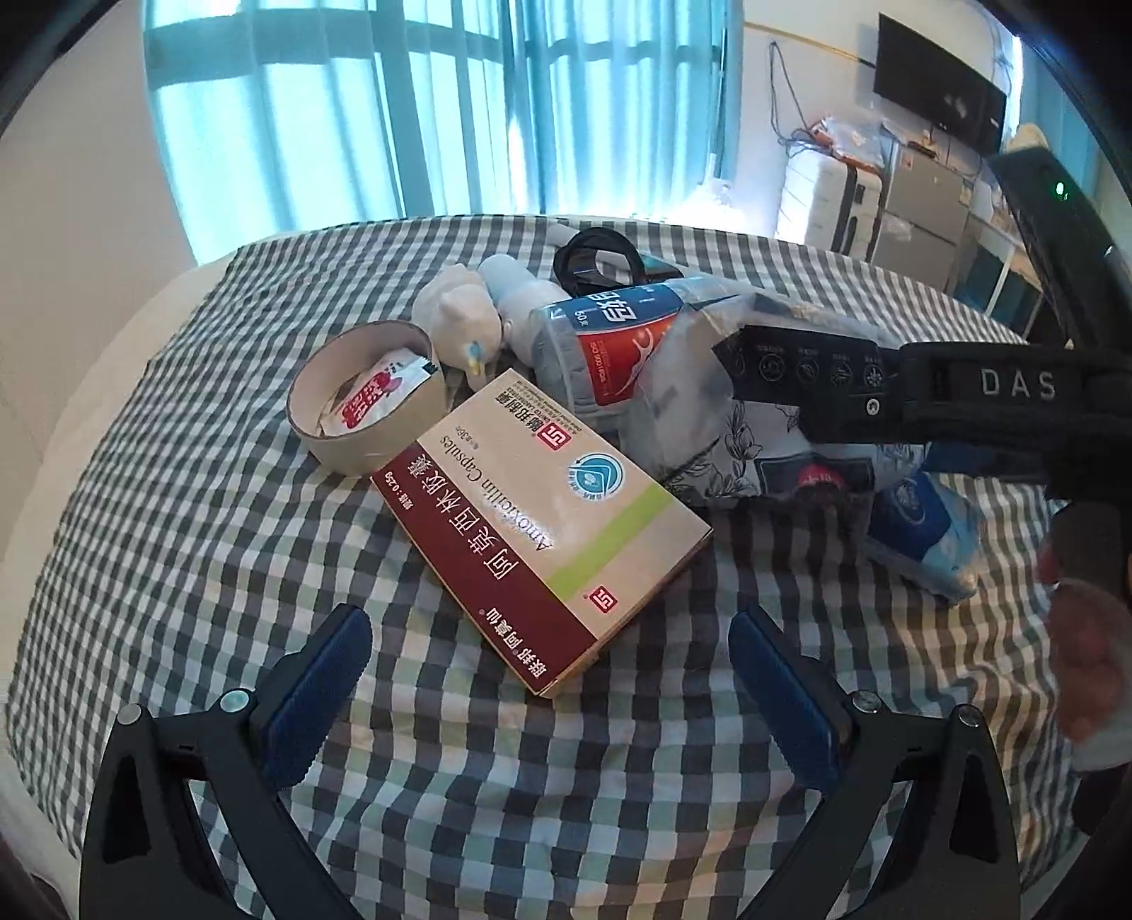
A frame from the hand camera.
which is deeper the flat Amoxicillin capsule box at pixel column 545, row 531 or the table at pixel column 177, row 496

The table.

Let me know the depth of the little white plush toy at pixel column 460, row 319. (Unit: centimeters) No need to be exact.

Approx. 19cm.

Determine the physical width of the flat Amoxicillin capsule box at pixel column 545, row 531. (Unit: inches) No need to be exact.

Approx. 3in.

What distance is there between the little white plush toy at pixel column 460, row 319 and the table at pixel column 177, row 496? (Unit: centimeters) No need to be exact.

Approx. 19cm.

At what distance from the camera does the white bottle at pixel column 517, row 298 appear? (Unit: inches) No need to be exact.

Approx. 8in.

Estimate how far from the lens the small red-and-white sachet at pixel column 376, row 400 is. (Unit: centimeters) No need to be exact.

Approx. 19cm.

